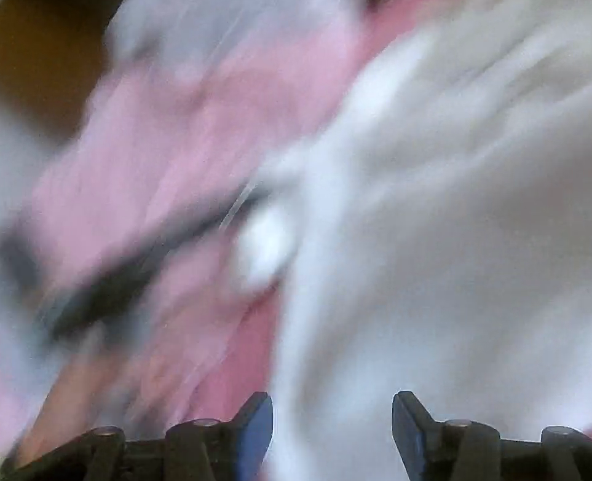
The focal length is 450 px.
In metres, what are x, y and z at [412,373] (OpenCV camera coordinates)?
(0.065, 0.074, 0.248)

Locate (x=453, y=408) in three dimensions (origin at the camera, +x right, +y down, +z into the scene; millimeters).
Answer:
(77, 82, 210)

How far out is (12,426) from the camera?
1.681ft

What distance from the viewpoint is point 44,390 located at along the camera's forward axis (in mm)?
517

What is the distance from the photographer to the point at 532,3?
352 mm

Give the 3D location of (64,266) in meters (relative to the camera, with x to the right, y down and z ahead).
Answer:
(-0.329, 0.029, 0.604)

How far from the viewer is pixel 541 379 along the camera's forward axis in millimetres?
179

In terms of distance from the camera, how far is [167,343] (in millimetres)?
518

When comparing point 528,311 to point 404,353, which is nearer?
point 528,311

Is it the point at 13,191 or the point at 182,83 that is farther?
the point at 13,191

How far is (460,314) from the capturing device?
24.3cm

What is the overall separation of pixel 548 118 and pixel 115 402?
51.7cm

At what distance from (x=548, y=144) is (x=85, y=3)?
2518 millimetres

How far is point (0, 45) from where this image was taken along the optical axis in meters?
1.95

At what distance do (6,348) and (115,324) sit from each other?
18.9cm

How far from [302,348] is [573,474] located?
0.30 meters

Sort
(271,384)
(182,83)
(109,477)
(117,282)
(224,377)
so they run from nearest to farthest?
(109,477)
(271,384)
(224,377)
(117,282)
(182,83)

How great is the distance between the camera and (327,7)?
0.71 m

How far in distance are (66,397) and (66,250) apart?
0.21 meters

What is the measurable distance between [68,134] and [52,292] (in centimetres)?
182.2

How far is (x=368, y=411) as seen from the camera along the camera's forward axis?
0.847 feet

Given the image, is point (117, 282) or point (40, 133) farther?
point (40, 133)

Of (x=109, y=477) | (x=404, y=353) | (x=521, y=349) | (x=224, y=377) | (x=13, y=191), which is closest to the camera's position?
(x=109, y=477)
